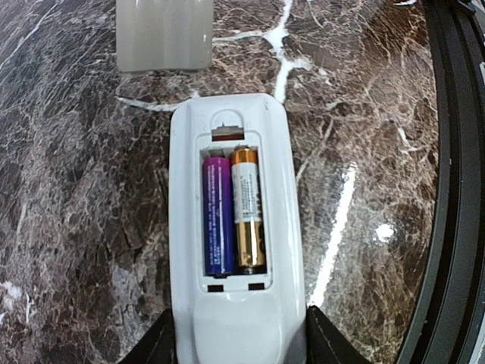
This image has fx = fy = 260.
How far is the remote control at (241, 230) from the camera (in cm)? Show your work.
Real span ≈ 4.7 cm
Edges: (169, 235), (299, 227)
Apparent span = √((299 − 169)² + (235 − 227)²) = 130 px
Depth = focal length × real span / apparent span = 260 × 4.7 / 130 = 9.4 cm
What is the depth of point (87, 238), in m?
0.106
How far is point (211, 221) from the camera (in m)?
0.088
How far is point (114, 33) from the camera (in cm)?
14.6
